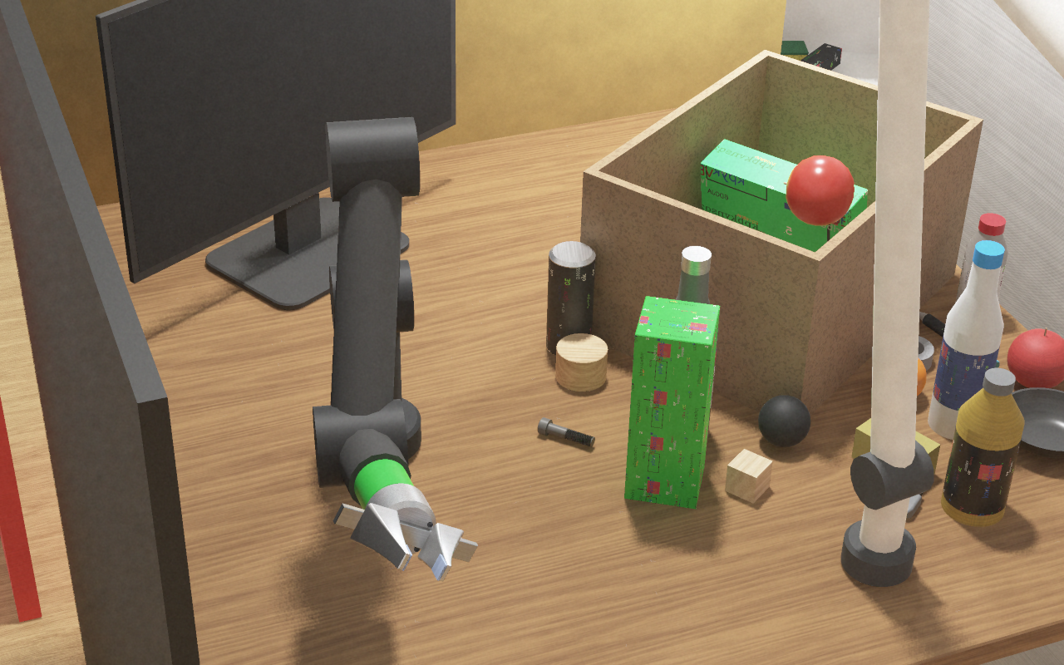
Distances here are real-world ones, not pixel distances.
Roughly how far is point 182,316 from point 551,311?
1.473 feet

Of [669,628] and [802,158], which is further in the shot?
[802,158]

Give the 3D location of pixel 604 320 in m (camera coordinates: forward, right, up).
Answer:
(2.057, 0.085, 0.014)

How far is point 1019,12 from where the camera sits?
4.435 ft

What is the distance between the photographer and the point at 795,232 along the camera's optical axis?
210.4 centimetres

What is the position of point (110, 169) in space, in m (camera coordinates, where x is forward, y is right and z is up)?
(2.293, -0.548, 0.211)

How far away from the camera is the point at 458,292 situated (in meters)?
2.163

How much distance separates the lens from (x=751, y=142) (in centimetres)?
227.5

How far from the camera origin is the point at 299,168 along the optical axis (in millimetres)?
2144

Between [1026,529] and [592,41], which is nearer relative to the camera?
[1026,529]

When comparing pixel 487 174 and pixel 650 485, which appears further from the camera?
pixel 487 174

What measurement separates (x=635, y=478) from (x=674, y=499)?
47mm

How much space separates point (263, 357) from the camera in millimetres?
2043

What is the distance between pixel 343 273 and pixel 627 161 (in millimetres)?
523

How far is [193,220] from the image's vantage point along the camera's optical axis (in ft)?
6.697

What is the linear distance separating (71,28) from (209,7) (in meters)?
0.320

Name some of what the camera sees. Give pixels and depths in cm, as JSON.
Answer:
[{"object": "cylinder", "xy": [581, 362], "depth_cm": 197.7}]

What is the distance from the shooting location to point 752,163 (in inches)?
83.50
